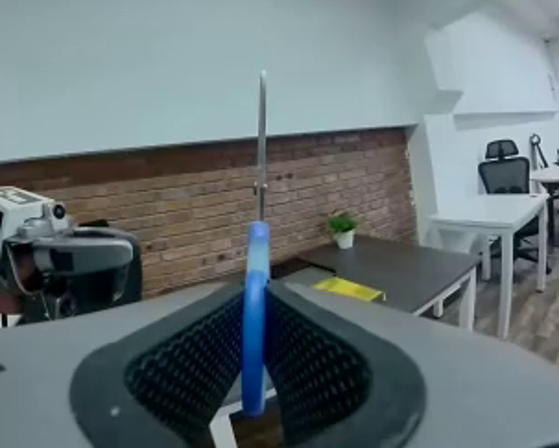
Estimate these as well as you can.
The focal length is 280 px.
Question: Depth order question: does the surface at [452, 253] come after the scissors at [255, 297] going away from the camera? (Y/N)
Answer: Y.

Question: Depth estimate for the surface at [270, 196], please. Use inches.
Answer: Maybe 58.6 inches.

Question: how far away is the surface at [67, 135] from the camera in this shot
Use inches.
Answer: 35.1 inches from the camera.

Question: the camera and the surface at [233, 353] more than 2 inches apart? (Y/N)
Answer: Y.

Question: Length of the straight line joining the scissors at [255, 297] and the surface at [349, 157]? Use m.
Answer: About 1.708 metres.

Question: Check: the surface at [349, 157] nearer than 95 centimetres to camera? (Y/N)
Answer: N.

